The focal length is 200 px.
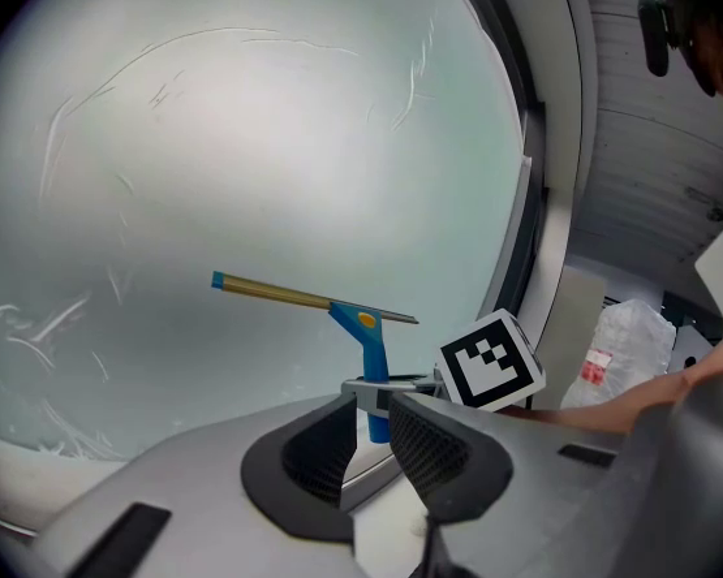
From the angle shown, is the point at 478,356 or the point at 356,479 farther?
the point at 356,479

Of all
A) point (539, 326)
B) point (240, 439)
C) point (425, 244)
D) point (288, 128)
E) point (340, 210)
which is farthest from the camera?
point (539, 326)

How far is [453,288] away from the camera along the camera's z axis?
1.672 feet

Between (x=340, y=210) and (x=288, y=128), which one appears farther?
(x=340, y=210)

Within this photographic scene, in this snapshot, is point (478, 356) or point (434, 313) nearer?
point (478, 356)

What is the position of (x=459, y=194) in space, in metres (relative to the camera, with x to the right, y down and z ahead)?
(0.217, -0.216, 0.394)

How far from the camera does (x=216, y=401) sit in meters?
0.181

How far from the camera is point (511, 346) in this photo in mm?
115

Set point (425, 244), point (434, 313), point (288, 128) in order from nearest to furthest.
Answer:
point (288, 128)
point (425, 244)
point (434, 313)

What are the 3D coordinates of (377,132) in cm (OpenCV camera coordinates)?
(1.8, -20.4, 21.9)

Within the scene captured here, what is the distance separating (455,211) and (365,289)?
0.292m

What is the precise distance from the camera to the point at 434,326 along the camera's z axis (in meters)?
0.493

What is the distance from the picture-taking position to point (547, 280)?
127.6 centimetres

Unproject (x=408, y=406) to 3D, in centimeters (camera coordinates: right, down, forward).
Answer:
(2.3, 5.9, 8.8)

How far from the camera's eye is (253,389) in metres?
0.210

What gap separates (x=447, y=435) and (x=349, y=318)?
177mm

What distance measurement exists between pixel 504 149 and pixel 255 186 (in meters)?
0.848

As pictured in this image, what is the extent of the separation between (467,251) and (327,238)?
0.433 metres

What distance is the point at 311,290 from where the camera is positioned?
0.757 ft

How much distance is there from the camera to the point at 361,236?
25.5 centimetres

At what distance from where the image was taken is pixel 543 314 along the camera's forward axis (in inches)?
49.27

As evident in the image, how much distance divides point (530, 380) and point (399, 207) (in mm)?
269

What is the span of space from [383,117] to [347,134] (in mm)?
71
